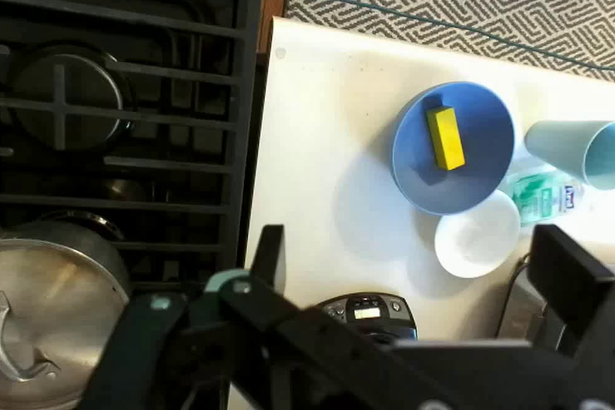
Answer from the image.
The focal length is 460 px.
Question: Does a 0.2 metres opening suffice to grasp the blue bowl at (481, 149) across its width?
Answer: Yes

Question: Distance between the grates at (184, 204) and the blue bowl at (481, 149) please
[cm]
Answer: Roughly 37.0 centimetres

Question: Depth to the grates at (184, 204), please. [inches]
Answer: Roughly 20.7 inches

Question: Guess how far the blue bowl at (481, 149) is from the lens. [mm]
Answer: Roughly 574 millimetres

